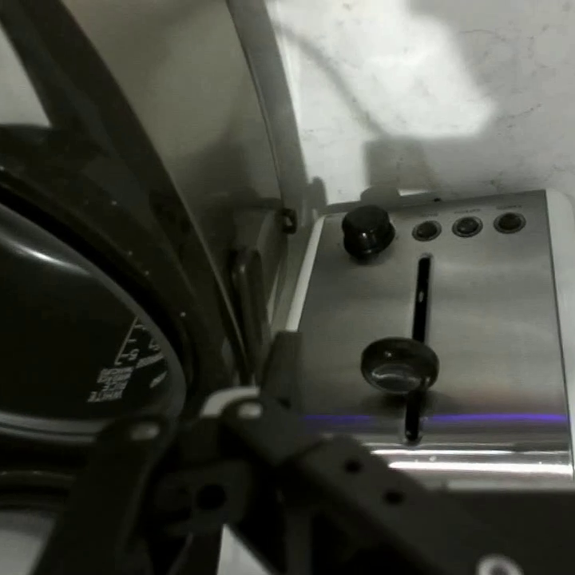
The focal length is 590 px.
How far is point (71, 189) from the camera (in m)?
0.187
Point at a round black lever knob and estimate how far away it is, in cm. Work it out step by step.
Position in the image: (367, 228)
Edges: (343, 241), (390, 221)
Span in the image = sqrt((390 - 343)^2 + (241 - 221)^2) = 51 px
Actual span: about 2.8 cm
Depth = focal length * actual span / span in the image = 590 * 2.8 / 51 = 32.4 cm
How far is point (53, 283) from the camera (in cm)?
37.5
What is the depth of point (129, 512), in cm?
8.7
